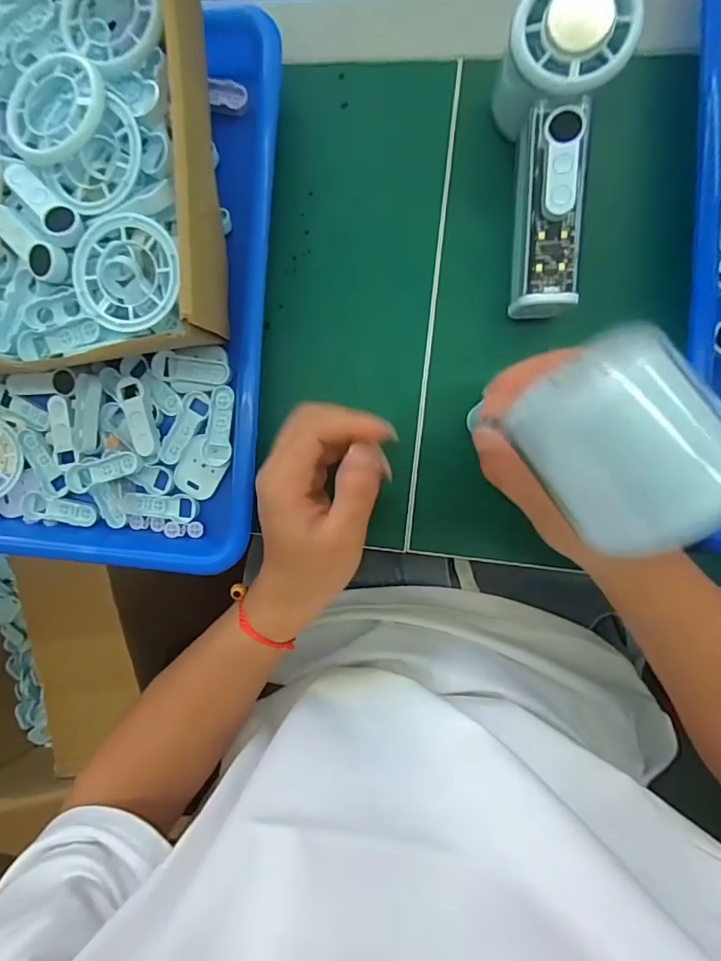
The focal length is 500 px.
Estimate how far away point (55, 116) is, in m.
0.247
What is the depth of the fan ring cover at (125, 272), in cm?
26.1
